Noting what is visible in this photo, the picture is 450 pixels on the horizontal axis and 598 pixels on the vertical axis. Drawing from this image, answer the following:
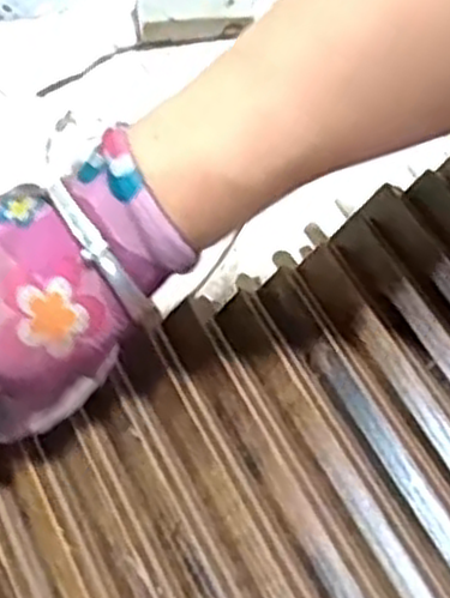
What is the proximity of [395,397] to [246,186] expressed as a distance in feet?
0.41

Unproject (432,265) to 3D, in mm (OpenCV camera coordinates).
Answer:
(95, -15, 401)

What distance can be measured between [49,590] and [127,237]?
138 mm

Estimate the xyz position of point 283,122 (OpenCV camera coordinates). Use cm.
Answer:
(1.9, -5.8, 29.0)

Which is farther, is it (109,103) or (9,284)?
(109,103)

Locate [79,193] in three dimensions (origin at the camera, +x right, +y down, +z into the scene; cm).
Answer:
(-5.1, -3.7, 30.9)

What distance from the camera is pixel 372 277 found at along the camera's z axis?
0.40m

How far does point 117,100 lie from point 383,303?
22.1 centimetres

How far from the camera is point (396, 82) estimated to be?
11.20 inches

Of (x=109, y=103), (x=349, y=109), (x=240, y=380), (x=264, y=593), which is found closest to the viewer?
(x=349, y=109)

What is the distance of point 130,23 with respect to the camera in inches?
21.50

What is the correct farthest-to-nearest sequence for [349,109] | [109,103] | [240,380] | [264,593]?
[109,103] → [240,380] → [264,593] → [349,109]

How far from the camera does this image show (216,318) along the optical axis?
1.289ft

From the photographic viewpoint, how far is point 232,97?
0.948 feet

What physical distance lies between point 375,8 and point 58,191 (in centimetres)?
12.5

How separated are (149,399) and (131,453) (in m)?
0.02

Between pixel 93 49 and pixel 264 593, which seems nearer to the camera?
pixel 264 593

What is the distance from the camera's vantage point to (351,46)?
0.28m

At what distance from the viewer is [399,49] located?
28.2 centimetres

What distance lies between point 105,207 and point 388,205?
16.3 cm

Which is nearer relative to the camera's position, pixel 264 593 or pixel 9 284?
pixel 9 284

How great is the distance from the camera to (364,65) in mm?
284

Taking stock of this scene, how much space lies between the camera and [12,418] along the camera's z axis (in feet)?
1.08
